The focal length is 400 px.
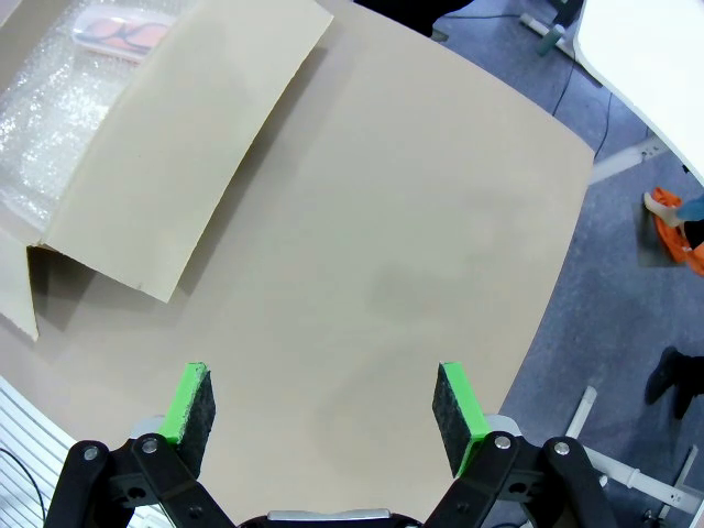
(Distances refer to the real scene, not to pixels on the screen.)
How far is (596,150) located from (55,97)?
179.2 cm

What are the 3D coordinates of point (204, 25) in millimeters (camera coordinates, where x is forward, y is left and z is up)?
(299, 136, 225)

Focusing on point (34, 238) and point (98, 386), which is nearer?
point (34, 238)

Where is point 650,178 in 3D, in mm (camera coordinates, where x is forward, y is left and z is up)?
(1456, -1388, 435)

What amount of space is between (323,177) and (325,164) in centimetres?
1.4

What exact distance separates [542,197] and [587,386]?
1.25 m

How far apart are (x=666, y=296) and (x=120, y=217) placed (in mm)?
1966

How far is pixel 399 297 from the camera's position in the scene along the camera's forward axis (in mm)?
386

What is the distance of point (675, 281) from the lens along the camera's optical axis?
142.6cm

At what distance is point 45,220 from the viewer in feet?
1.10

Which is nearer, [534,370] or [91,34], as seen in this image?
[91,34]

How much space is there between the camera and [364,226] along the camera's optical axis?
0.39 metres

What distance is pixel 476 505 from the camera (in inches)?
2.78

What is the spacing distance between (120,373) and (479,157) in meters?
0.44

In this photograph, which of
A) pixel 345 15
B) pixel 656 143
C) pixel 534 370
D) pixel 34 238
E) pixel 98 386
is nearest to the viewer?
pixel 34 238

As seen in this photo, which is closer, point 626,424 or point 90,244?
point 90,244

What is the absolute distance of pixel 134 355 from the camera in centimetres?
35.0

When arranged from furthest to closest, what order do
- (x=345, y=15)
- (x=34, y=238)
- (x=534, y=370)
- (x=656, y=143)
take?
(x=534, y=370), (x=656, y=143), (x=345, y=15), (x=34, y=238)

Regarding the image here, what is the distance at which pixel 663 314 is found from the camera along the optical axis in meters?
1.40

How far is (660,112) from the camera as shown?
18.90 inches

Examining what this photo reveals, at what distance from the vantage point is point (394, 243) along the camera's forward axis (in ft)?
1.28

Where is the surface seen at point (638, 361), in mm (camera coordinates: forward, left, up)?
(1360, -1214, -379)

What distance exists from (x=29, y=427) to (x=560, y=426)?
1559 millimetres
